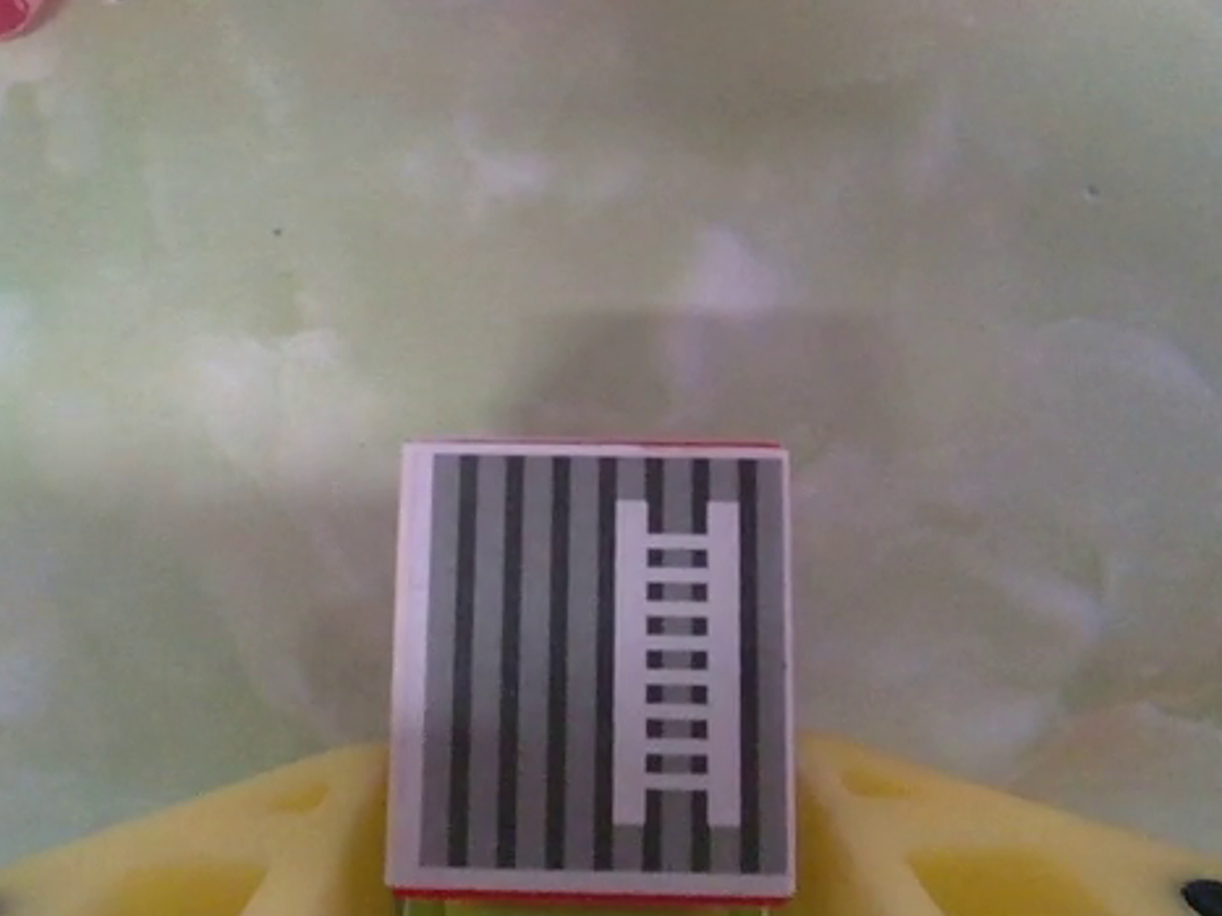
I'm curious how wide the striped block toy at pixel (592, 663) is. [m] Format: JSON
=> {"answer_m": 0.028}
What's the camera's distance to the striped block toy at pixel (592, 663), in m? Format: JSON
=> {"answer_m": 0.070}
